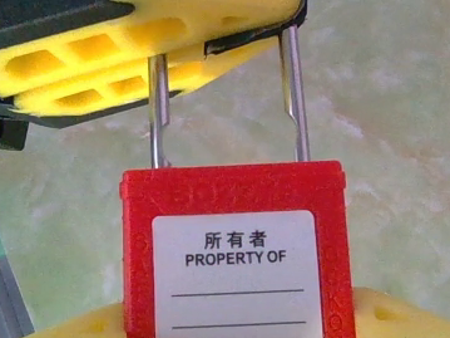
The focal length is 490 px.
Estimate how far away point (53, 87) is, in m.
0.100
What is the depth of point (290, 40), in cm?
9.7
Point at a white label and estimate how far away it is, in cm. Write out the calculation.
Pixel: (236, 275)
Opposite edges: (156, 313), (320, 306)
Size in pixels = √((320 − 156)² + (313 − 306)²) = 164 px
Real size ≈ 2.6 cm
Depth = focal length × real size ÷ size in pixels = 490 × 2.6 ÷ 164 = 7.8 cm
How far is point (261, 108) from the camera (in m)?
0.267
